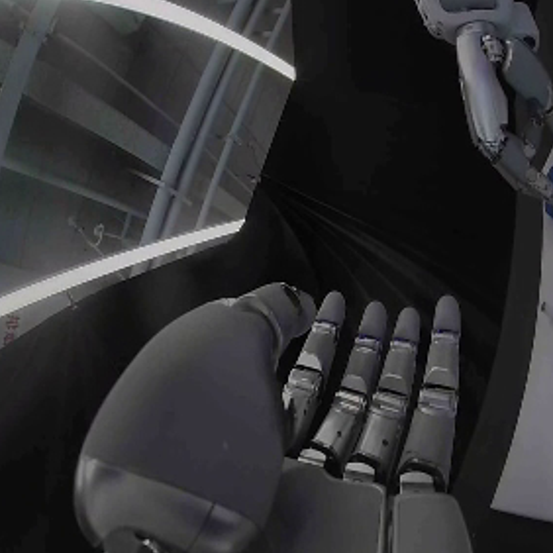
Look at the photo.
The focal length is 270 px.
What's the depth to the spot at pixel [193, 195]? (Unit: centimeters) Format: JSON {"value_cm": 260.9}
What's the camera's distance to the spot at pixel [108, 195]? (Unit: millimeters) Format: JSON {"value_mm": 2108}
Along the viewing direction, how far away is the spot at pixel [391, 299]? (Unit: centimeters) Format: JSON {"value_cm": 102.9}
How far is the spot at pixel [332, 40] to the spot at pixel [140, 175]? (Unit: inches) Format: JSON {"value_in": 76.5}
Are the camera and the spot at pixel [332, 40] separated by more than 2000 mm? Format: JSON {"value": false}
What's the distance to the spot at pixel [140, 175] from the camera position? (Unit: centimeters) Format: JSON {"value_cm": 230.7}
